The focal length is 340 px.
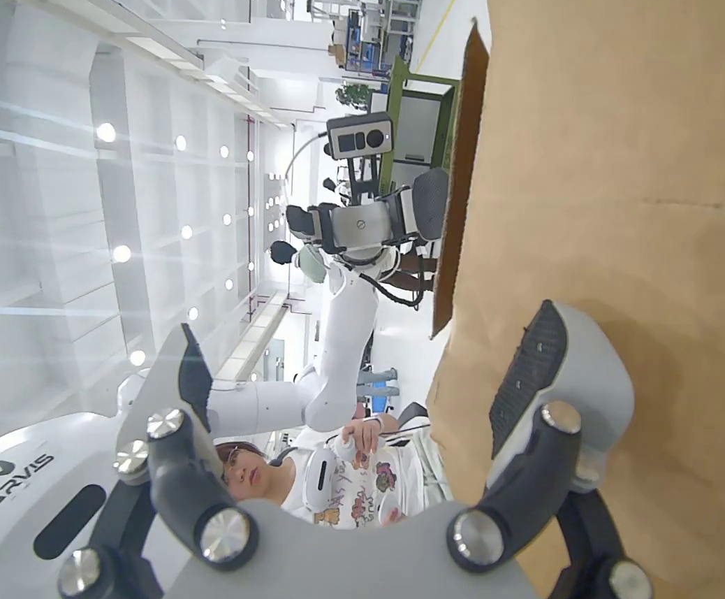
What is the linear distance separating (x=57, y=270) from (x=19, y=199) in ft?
2.881

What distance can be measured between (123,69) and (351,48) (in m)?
3.272

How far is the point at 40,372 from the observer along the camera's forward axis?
12.238ft

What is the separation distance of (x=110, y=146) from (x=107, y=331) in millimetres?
2481

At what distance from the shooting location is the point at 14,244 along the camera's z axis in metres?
3.284

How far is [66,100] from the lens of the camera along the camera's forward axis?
348.1 centimetres

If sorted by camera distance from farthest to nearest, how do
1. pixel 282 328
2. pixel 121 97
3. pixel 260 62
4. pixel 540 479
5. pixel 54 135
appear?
1. pixel 282 328
2. pixel 260 62
3. pixel 121 97
4. pixel 54 135
5. pixel 540 479

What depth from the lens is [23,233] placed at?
11.013 feet

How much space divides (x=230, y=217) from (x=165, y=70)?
2645 millimetres

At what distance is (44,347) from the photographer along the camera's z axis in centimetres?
374.9

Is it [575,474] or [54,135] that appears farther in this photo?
[54,135]

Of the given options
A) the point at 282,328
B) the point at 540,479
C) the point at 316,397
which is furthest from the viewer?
the point at 282,328

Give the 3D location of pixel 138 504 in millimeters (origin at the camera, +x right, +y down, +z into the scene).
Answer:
(-50, 46, 71)

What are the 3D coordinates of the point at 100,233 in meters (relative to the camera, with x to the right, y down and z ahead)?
(-3.427, -0.868, 4.257)

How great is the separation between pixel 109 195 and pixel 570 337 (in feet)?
18.501

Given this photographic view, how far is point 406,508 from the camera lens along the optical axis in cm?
87.0

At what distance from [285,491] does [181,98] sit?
6.233 m

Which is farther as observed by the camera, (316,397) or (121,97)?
(121,97)

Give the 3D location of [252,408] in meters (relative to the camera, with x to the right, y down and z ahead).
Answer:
(-0.193, 0.188, 0.573)

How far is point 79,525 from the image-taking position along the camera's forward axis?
26.3 cm

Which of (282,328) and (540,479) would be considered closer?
(540,479)

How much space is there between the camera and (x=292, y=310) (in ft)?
23.260

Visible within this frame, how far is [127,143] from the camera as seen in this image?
4374mm
